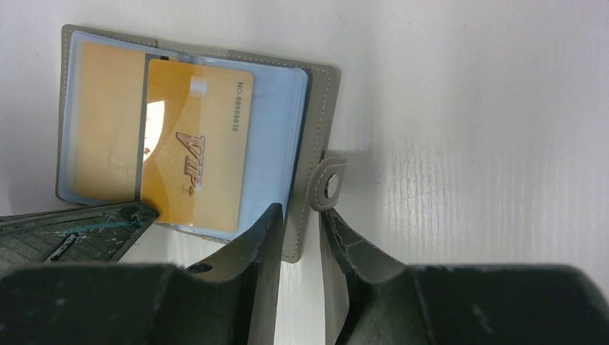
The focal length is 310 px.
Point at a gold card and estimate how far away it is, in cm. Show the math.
Position in the image: (200, 95)
Edge pixels: (184, 224), (201, 65)
Size in the image = √((201 - 184)² + (224 - 65)²) = 160 px
Actual size ≈ 8.4 cm
Depth = focal length · actual size / size in the image = 310 · 8.4 / 160 = 16.3 cm
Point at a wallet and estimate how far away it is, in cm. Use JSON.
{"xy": [314, 77], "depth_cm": 15.4}
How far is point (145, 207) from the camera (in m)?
0.17
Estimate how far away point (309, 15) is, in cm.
15.4
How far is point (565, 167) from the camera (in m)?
0.14
